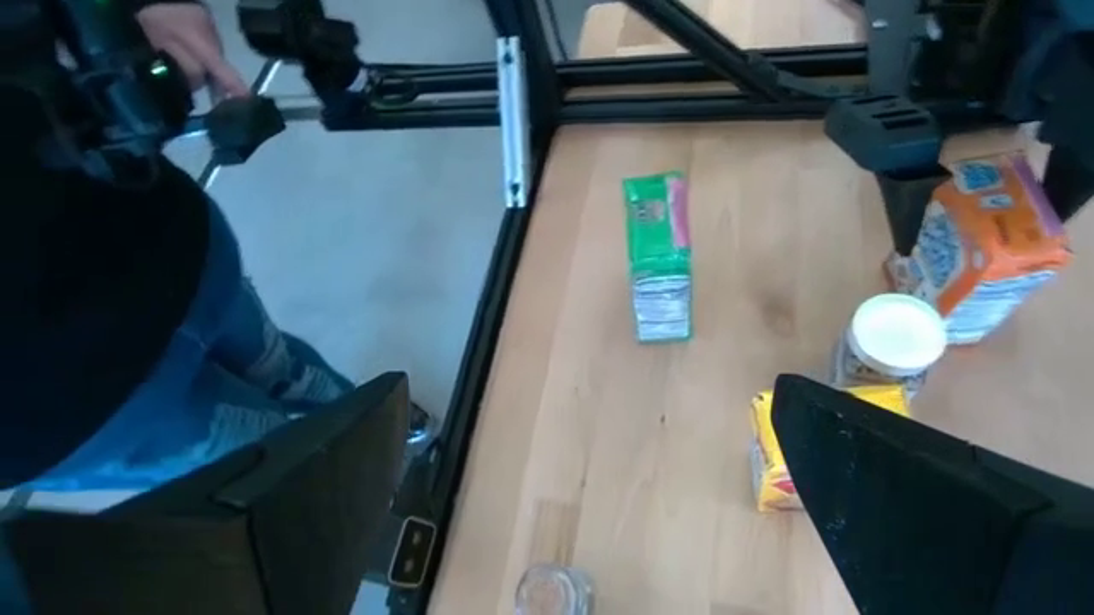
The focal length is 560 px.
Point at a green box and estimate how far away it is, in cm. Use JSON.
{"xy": [655, 195], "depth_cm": 35.8}
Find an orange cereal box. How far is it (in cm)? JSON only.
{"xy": [988, 253], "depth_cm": 29.2}
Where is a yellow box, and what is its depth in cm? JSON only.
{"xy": [776, 494], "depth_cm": 32.2}
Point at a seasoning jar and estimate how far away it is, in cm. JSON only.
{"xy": [891, 347], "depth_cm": 29.4}
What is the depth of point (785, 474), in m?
0.283
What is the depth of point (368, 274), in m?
1.686
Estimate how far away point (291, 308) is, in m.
1.702
